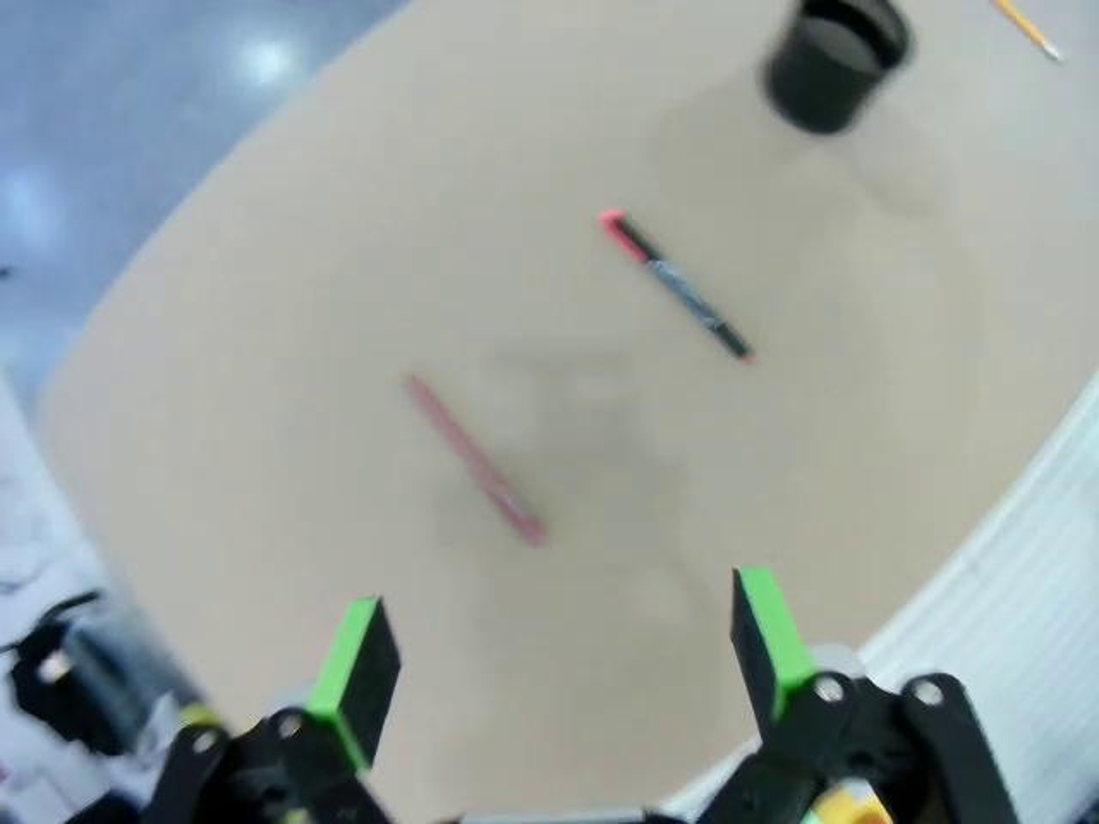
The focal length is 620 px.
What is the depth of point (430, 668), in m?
0.42
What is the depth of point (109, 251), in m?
1.43
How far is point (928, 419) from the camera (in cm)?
40.2
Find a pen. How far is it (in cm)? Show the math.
Pixel: (620, 227)
Edge pixels: (606, 211), (747, 361)
Size in pixels = √((747 - 606)² + (361 - 211)²) = 206 px
Physical size ≈ 13.9 cm
Depth = focal length · physical size / size in pixels = 620 · 13.9 / 206 = 41.8 cm
